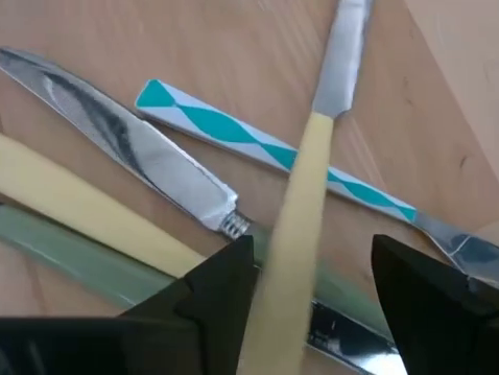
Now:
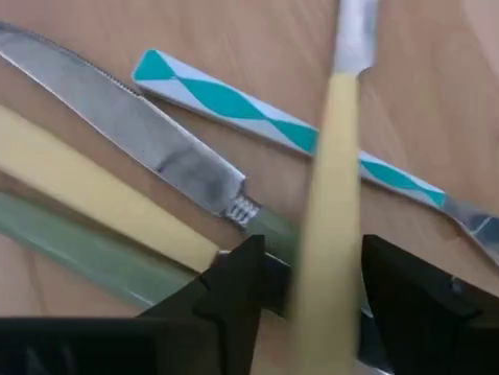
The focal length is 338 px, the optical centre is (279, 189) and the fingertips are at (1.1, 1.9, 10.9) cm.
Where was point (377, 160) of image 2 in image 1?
[357, 181]
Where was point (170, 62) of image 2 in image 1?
[171, 91]
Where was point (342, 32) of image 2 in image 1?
[324, 80]
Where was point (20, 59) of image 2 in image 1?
[35, 85]
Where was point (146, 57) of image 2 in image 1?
[149, 86]
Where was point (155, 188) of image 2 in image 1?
[154, 205]
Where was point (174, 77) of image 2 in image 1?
[175, 105]
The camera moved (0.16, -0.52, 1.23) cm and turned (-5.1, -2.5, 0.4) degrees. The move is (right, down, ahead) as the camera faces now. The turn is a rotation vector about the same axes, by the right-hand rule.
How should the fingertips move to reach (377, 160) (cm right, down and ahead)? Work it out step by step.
Match in image 1: (357, 181)
Lens distortion: small
Without the rotation = (357, 181) rotated by (5.1, 2.5, -0.4) degrees = (373, 150)
Disparity in y = 150 - 160 = -10 px
Pixels from centre = 150 - 189 = -39 px
Depth = (focal length * move down - pixels from centre * move ahead) / disparity = (338 * (-0.52) - (-39) * 1.23) / (-10) = (-175.76 - (-47.97)) / (-10) = -127.79 / (-10) = 12.8 cm
Right of the camera = (x - centre x) * depth / focal length = (377 - 279) * 12.8 / 338 = 3.7 cm
Down from the camera = (y - centre y) * depth / focal length = (160 - 189) * 12.8 / 338 = -1.1 cm
Offset = (right, down, depth) - fingertips = (3.7, -1.1, 12.8) - (1.1, 1.9, 10.9) = (2.6, -3.0, 1.9) cm
Is that point where the fingertips would close? no
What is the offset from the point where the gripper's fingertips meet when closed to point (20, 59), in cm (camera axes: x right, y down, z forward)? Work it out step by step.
Match in image 1: (35, 85)
Lens distortion: small
Without the rotation = (35, 85) rotated by (5.1, 2.5, -0.4) degrees = (49, 56)
Disparity in x = 49 - 20 = 29 px
Pixels from centre = 49 - 279 = -230 px
Depth = (focal length * move right - pixels from centre * move ahead) / disparity = (338 * 0.16 - (-230) * 1.23) / 29 = (54.08 - (-282.9)) / 29 = 336.98 / 29 = 11.6 cm
Right of the camera = (x - centre x) * depth / focal length = (20 - 279) * 11.6 / 338 = -8.9 cm
Down from the camera = (y - centre y) * depth / focal length = (59 - 189) * 11.6 / 338 = -4.5 cm
Offset = (right, down, depth) - fingertips = (-8.9, -4.5, 11.6) - (1.1, 1.9, 10.9) = (-10.0, -6.4, 0.7) cm
Is that point where the fingertips would close? no
